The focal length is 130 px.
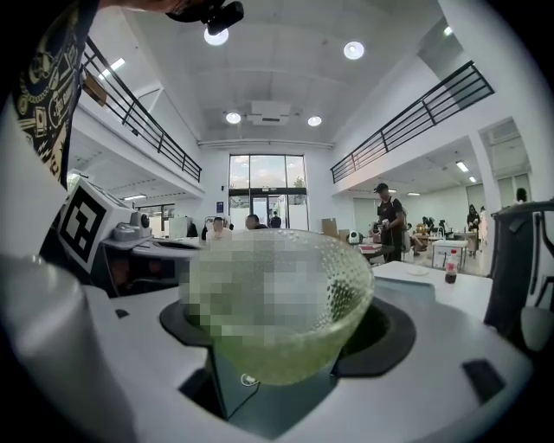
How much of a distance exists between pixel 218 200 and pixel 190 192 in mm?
1226

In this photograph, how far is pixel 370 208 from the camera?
5.982 m

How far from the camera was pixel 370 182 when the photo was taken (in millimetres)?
4046

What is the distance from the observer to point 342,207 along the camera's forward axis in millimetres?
5811

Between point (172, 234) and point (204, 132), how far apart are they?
4.535 metres

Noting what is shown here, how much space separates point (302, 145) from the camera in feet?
18.791

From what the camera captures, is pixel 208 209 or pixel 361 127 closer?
pixel 361 127

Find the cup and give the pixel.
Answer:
(346, 294)

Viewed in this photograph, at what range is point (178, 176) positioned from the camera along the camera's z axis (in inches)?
125.91

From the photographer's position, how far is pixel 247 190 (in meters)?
5.536

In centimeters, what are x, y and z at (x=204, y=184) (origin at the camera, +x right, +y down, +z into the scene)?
(-327.5, -143.0, 503.3)

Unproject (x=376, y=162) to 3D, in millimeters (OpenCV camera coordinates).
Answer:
(2744, -1603, 3081)

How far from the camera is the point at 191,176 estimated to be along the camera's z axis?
4363 millimetres

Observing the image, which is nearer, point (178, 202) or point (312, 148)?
point (178, 202)

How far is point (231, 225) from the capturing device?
4.895m

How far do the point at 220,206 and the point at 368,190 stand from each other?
21.860 ft

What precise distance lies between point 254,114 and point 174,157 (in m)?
3.178
